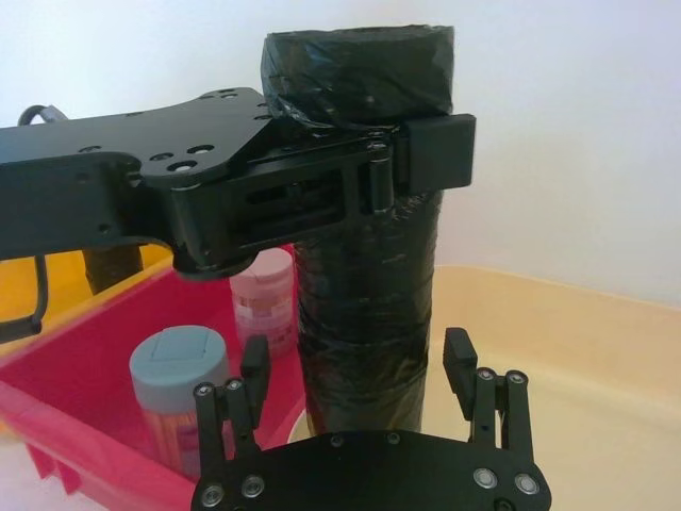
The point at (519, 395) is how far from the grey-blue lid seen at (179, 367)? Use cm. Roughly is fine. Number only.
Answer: 16
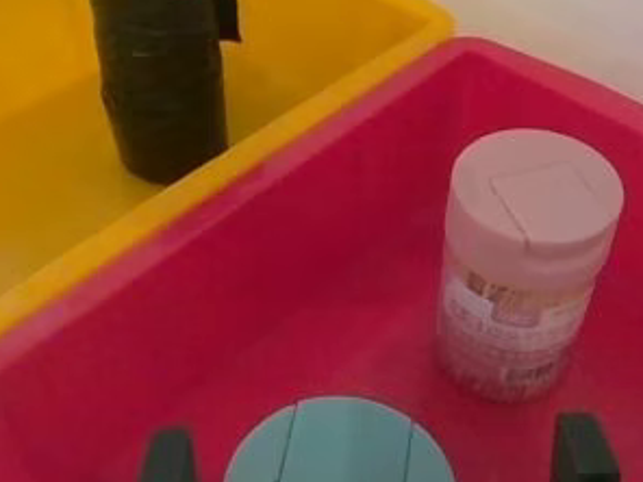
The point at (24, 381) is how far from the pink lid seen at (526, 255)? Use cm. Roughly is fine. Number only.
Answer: 14
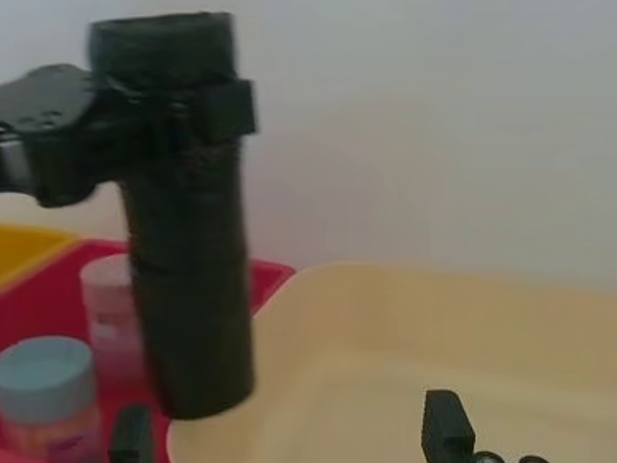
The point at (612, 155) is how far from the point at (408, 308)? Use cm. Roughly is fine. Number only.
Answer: 16
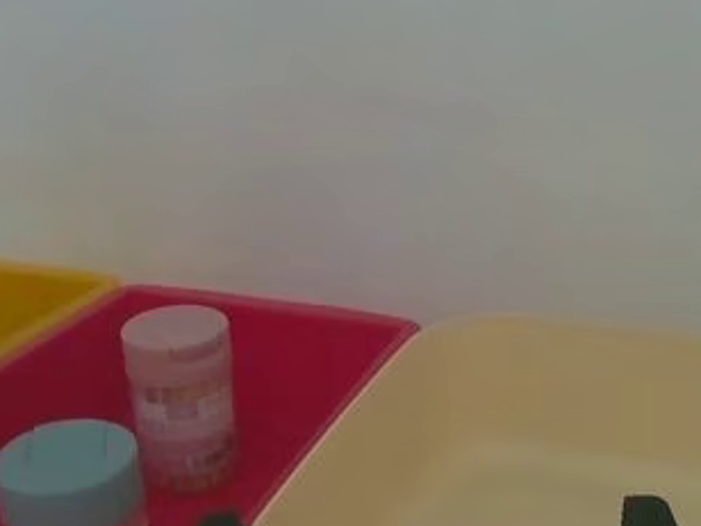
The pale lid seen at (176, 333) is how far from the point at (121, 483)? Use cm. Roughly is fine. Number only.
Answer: 12
